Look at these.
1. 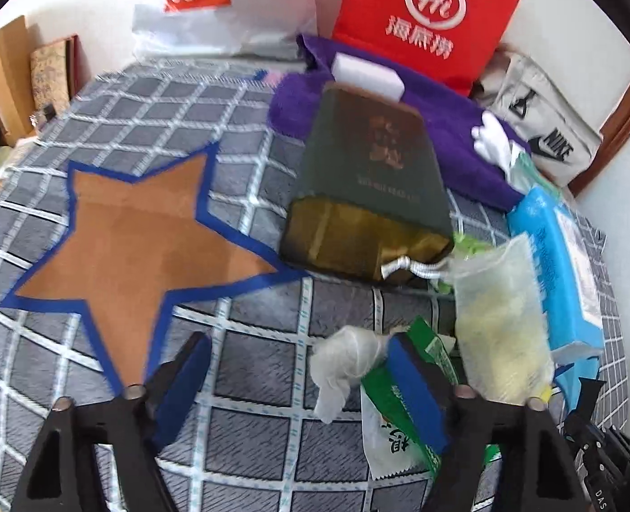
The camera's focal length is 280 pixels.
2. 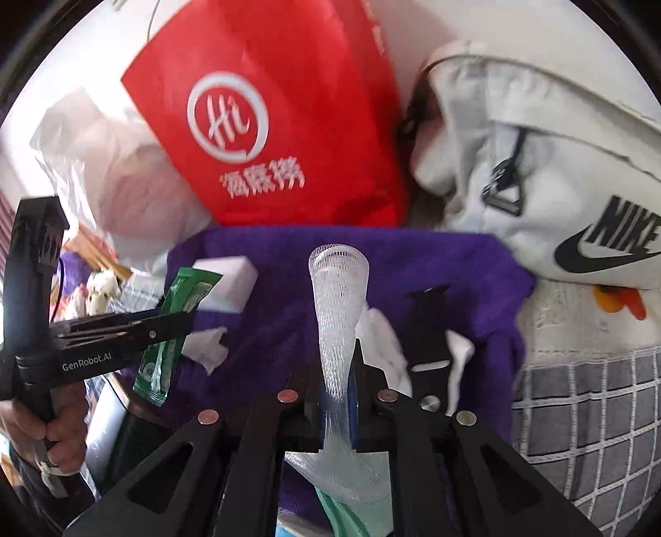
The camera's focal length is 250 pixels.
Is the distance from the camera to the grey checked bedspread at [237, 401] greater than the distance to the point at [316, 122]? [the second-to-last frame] No.
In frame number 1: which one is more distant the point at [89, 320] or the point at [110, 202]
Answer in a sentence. Between the point at [89, 320] and the point at [110, 202], the more distant from the lens is the point at [110, 202].
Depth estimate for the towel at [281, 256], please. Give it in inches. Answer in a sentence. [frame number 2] Along the camera's viewing axis, the towel at [281, 256] is 9.9 inches out.
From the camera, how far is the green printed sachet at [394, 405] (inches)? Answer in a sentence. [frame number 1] Along the camera's viewing axis, the green printed sachet at [394, 405] is 4.4 inches out.
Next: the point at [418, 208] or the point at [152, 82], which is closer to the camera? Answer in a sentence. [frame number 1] Measured from the camera, the closer of the point at [418, 208] and the point at [152, 82] is the point at [418, 208].
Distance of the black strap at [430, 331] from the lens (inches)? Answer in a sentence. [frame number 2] The black strap at [430, 331] lies at roughly 5.8 inches from the camera.
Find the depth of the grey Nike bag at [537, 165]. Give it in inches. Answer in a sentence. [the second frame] The depth at the grey Nike bag at [537, 165] is 4.5 inches.
